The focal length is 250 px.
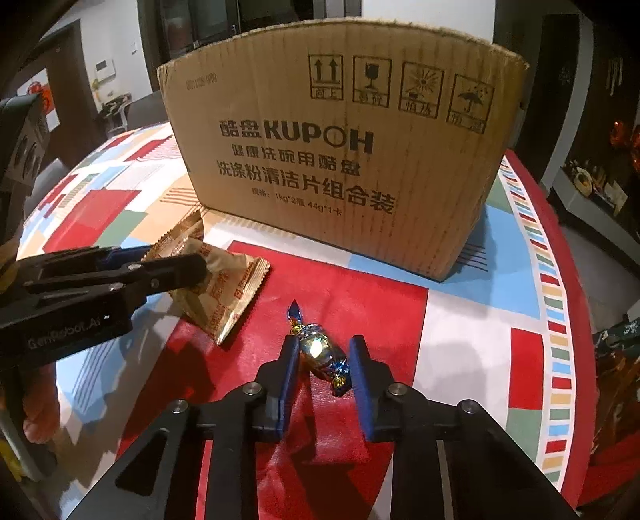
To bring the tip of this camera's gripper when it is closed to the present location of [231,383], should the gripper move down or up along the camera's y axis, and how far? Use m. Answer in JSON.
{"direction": "down", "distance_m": 0.027}

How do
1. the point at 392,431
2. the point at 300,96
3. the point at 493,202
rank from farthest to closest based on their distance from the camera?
the point at 493,202
the point at 300,96
the point at 392,431

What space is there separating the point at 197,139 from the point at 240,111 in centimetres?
5.6

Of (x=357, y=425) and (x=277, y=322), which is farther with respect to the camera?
(x=277, y=322)

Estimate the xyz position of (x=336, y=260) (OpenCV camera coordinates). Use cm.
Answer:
(0.9, -1.1, 18.1)

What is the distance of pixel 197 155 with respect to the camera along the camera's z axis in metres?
0.164

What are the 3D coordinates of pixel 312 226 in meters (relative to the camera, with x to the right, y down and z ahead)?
(-0.009, -0.036, 0.177)

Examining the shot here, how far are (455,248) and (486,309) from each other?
0.059 metres

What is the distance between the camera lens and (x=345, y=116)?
10.0 centimetres

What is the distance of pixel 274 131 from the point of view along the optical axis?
0.402ft

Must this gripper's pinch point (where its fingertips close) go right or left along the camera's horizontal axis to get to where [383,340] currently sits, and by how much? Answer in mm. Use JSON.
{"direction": "right", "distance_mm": 35}

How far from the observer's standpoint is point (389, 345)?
14.1cm

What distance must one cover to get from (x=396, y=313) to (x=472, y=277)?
7.3 cm

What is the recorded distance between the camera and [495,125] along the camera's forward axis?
0.070m

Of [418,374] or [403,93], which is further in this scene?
[418,374]

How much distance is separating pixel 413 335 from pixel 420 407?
8.2cm

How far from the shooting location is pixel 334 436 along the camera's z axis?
4.37 inches

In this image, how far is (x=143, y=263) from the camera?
10.2 centimetres

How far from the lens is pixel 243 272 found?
0.164m

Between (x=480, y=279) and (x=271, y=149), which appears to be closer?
(x=271, y=149)

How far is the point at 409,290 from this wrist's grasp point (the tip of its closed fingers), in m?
0.072

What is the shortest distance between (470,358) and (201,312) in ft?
0.572

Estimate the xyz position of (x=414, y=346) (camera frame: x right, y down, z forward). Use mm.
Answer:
(55, 43, 140)

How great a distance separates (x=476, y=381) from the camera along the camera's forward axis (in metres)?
0.122

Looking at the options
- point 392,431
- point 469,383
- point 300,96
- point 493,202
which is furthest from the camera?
point 493,202

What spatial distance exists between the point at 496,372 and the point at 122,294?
20.6 cm

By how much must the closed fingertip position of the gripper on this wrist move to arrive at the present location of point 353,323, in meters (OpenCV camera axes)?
(0.017, -0.007, 0.022)
